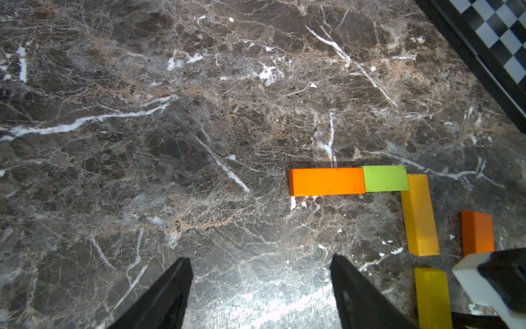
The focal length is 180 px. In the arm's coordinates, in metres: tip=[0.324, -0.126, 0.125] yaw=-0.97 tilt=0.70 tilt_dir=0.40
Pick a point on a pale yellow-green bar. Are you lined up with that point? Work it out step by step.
Pale yellow-green bar: pixel (385, 178)
Where the gripper would land if it went straight down: (241, 232)
Gap right in the picture ≈ 0.172 m
Gap up in the picture ≈ 0.055 m
Picture right, in the arm's axes = (cos(yaw), sin(yaw)) = (cos(-0.97), sin(-0.97)) = (0.565, -0.825)
Picture up, in the arm's axes = (-sin(yaw), cos(yaw)) = (0.825, 0.565)
Move = gap right × picture right + gap up × picture up = 0.172 × (0.565, -0.825) + 0.055 × (0.825, 0.565) = (0.143, -0.111) m
Target = tip + move = (0.324, -0.126) + (0.143, -0.111) = (0.467, -0.237) m
Length of the move = √(0.143² + (-0.111)²) = 0.181 m
Lined up (within 0.02 m)? 0.181 ≥ 0.02, so no
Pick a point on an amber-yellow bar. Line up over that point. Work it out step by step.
Amber-yellow bar: pixel (420, 215)
Where the gripper would land if it went straight down: (241, 232)
Gap right in the picture ≈ 0.215 m
Gap up in the picture ≈ 0.015 m
Picture right, in the arm's axes = (cos(yaw), sin(yaw)) = (cos(-0.97), sin(-0.97)) = (0.565, -0.825)
Picture up, in the arm's axes = (-sin(yaw), cos(yaw)) = (0.825, 0.565)
Move = gap right × picture right + gap up × picture up = 0.215 × (0.565, -0.825) + 0.015 × (0.825, 0.565) = (0.134, -0.169) m
Target = tip + move = (0.324, -0.126) + (0.134, -0.169) = (0.458, -0.295) m
Length of the move = √(0.134² + (-0.169)²) = 0.216 m
Already lined up (within 0.02 m)? 0.216 ≥ 0.02, so no
